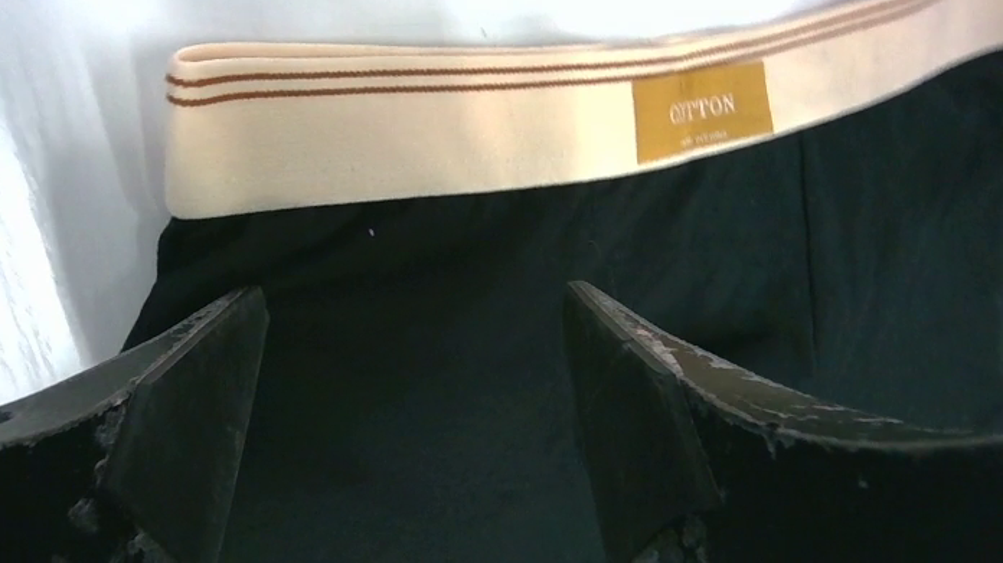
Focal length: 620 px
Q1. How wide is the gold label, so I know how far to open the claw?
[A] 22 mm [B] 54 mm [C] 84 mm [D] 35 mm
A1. [A]

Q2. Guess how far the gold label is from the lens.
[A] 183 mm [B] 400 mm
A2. [A]

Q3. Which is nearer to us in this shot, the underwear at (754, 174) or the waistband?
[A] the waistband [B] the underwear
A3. [A]

